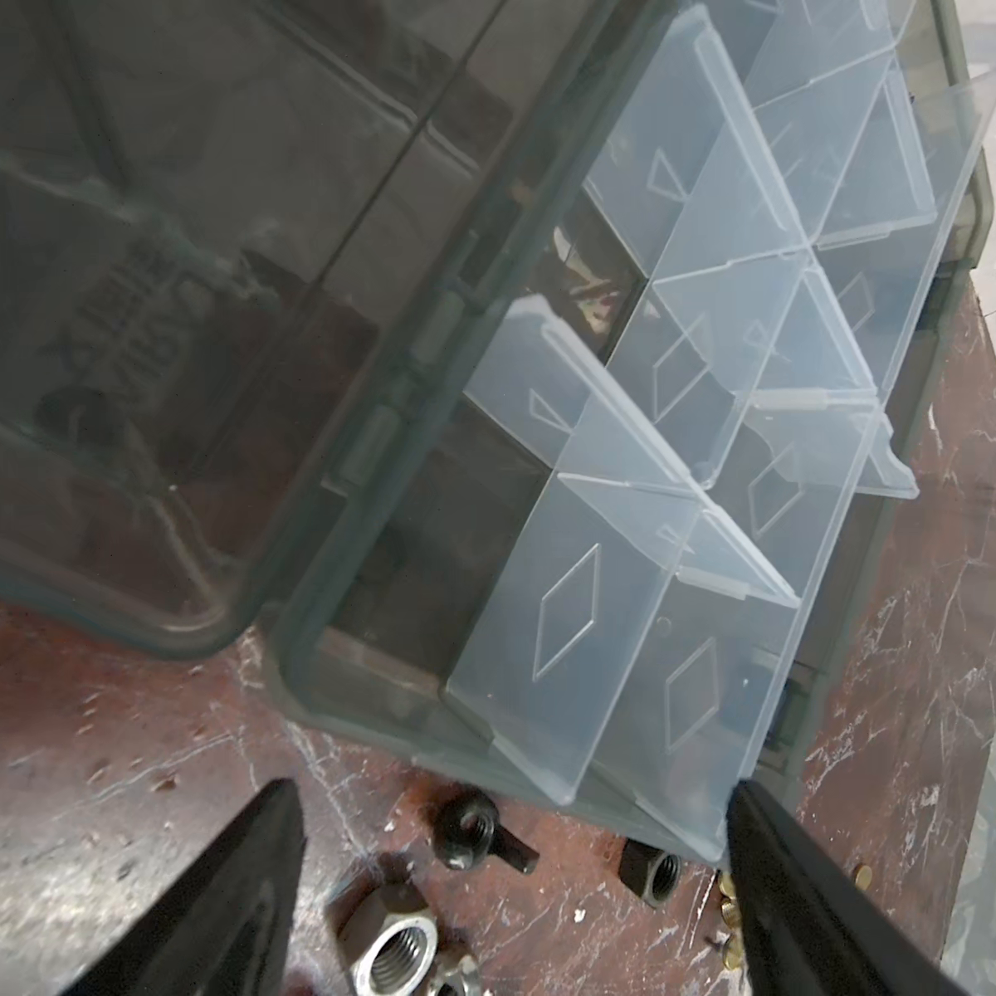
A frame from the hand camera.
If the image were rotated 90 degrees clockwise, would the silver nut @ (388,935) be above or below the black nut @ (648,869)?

above

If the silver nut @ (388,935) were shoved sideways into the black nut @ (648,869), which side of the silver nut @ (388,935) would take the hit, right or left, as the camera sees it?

right

